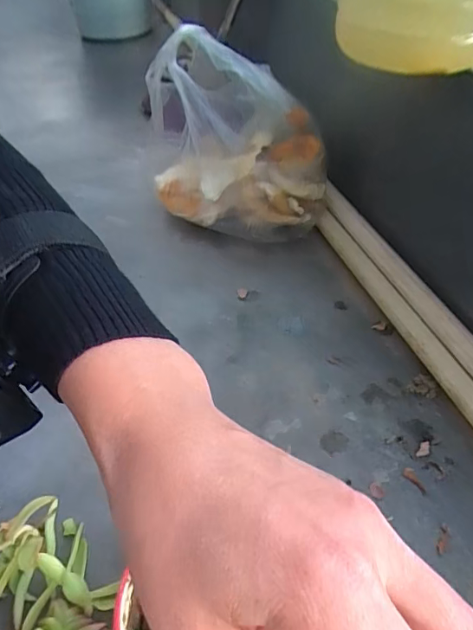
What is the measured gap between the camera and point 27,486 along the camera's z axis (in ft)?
1.498

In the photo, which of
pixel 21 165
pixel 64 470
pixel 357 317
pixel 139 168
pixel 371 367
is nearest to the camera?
pixel 21 165

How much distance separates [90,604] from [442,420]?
0.359 metres

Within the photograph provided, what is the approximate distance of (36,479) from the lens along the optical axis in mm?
459

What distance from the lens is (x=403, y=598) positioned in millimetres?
133

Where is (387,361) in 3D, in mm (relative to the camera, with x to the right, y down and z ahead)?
(170, 52, 548)

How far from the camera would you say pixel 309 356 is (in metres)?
0.561

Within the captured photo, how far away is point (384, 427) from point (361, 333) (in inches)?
5.17

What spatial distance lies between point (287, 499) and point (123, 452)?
0.054 meters

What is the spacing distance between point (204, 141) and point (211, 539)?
0.622 m

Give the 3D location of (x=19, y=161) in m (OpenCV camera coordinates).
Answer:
(-0.101, -0.072, 0.226)

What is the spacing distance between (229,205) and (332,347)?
242 mm

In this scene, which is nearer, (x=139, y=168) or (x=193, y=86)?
(x=193, y=86)

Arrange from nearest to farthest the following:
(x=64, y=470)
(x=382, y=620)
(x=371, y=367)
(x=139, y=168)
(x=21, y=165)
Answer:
(x=382, y=620) → (x=21, y=165) → (x=64, y=470) → (x=371, y=367) → (x=139, y=168)

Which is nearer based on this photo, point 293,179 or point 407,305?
point 407,305

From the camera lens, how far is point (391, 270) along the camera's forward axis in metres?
0.603

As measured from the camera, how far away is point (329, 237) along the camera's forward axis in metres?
0.664

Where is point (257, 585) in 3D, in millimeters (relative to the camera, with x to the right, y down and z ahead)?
(5, 69, 124)

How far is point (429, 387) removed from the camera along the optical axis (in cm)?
51.9

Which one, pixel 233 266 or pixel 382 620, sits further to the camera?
pixel 233 266

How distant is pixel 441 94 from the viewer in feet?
1.659

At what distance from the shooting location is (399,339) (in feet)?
1.875

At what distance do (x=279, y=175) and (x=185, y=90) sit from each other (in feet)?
0.536
